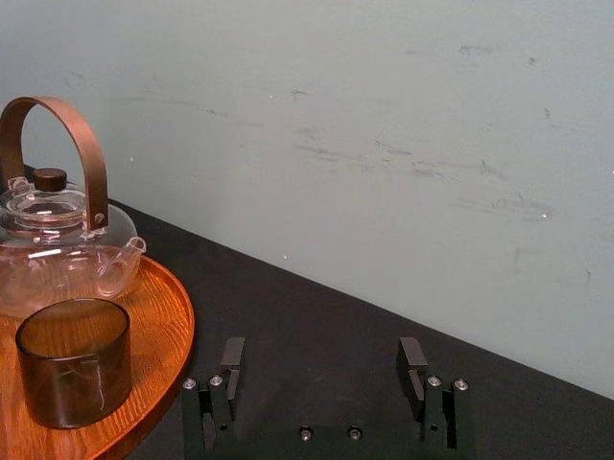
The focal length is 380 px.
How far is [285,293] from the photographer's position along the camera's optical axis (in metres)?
0.450

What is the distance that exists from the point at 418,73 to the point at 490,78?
66mm

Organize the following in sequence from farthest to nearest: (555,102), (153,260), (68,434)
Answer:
1. (153,260)
2. (555,102)
3. (68,434)

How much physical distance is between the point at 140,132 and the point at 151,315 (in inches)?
12.50

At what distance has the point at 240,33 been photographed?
443mm

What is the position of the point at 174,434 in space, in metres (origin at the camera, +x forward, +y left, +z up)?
(0.259, 0.093, -0.137)

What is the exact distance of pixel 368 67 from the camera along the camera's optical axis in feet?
1.268

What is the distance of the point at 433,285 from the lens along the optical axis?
16.55 inches

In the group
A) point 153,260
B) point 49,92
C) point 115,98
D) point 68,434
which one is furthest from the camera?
point 49,92

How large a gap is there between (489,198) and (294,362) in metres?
0.245

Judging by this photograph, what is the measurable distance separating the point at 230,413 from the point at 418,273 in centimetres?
32.0

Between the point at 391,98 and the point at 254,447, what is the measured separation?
35.2 cm

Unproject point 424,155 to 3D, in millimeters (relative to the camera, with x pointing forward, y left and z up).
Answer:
(386, -118, 82)

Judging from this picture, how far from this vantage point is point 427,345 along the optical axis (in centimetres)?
39.7

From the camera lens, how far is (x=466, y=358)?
0.388m

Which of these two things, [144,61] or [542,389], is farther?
[144,61]

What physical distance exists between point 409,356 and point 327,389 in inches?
6.90

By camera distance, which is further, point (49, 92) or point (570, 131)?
point (49, 92)

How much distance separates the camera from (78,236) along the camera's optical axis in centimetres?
32.6

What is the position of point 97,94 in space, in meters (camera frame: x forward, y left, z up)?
(0.580, 0.328, 0.219)

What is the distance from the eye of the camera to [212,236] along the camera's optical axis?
0.551m

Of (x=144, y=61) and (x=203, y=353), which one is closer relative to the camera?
(x=203, y=353)

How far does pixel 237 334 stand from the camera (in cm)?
36.7
